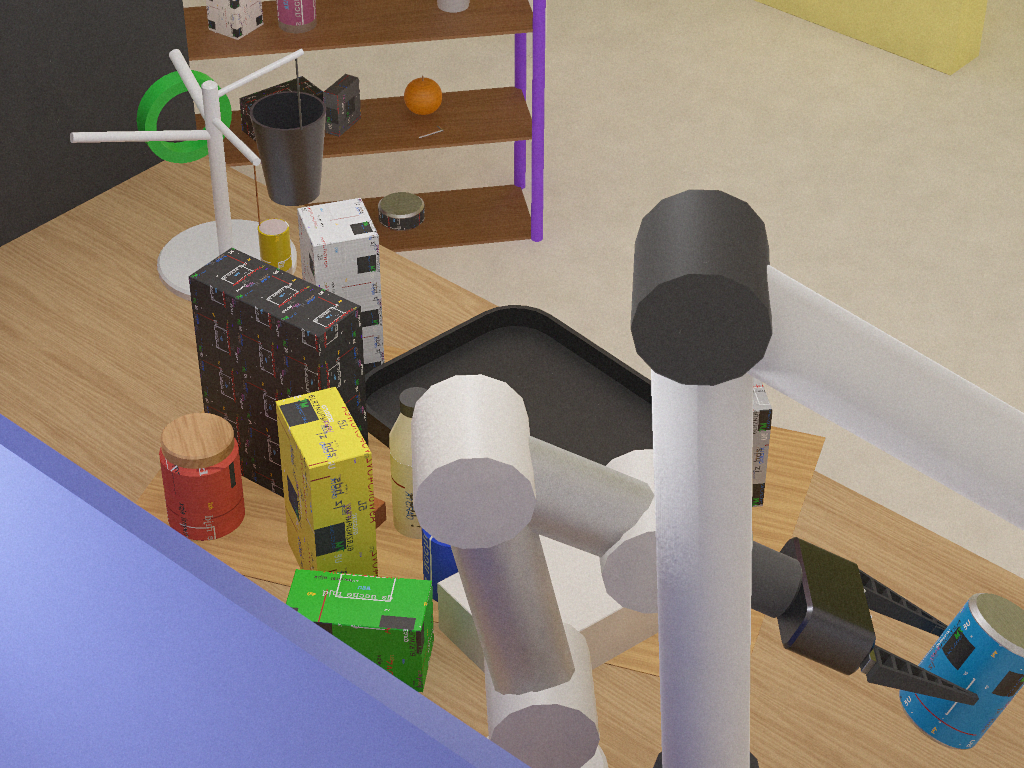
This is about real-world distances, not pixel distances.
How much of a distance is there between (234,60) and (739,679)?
307.5 cm

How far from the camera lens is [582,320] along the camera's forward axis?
11.684 feet

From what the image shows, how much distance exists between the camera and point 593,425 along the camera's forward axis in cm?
208.6

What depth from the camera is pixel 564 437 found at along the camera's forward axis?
2.071 meters

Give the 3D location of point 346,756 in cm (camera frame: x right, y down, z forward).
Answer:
(-10.0, 22.5, 124.3)

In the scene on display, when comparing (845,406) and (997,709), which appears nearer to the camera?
(845,406)

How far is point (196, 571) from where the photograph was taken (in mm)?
1269

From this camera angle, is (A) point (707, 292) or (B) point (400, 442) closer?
(A) point (707, 292)

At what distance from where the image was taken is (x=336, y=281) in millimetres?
2049

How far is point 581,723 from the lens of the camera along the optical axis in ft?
5.223

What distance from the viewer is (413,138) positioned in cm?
361.8

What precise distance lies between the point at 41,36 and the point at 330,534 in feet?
2.503

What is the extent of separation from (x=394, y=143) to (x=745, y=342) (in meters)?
2.449

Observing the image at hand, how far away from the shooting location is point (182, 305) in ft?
7.398

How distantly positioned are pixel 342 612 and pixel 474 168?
7.413 ft

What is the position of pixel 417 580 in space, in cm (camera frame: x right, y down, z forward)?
(-8.3, 17.2, 180.4)

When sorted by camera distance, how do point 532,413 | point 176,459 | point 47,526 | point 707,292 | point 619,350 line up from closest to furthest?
point 707,292, point 47,526, point 176,459, point 532,413, point 619,350
